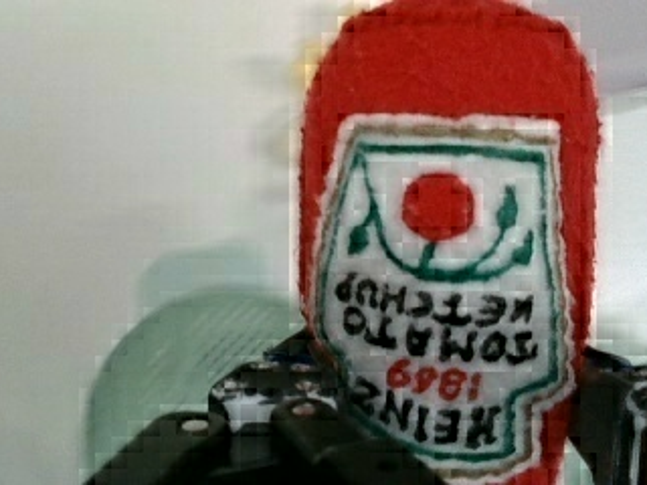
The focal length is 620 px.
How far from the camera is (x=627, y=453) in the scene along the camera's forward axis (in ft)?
0.399

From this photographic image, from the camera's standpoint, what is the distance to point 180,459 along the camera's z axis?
0.092 metres

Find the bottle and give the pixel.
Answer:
(443,251)

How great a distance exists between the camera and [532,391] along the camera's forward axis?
0.438 ft

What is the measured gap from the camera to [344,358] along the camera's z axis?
133mm
